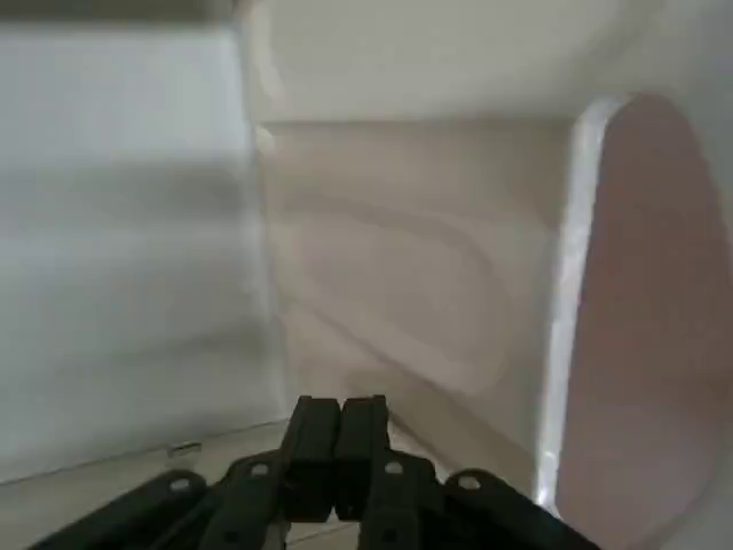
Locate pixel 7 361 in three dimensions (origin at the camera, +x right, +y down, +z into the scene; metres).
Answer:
(-0.185, 0.042, 0.225)

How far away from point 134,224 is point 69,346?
2.96 inches

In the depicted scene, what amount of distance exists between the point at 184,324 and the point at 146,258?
0.042m

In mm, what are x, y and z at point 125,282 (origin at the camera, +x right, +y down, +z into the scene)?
(-128, 1, 231)

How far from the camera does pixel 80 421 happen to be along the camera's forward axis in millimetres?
245

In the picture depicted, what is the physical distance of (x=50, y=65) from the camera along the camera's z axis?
19.3 centimetres

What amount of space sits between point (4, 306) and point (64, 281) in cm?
3.0

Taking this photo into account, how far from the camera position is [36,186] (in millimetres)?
205

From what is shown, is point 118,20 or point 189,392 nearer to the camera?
point 118,20

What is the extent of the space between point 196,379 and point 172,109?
14.8 centimetres

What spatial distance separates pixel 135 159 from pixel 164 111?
1.07 inches

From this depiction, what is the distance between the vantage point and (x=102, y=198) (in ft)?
0.705

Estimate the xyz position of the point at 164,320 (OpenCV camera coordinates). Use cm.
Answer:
(-11.3, 2.2, 24.3)

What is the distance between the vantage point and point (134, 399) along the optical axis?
0.251 metres

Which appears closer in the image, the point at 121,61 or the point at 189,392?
the point at 121,61

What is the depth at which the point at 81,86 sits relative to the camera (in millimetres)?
199

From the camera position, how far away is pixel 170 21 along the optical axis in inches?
7.89

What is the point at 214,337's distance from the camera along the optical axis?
25.4 centimetres

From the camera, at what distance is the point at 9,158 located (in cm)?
19.9

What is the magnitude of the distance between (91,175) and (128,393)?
121mm
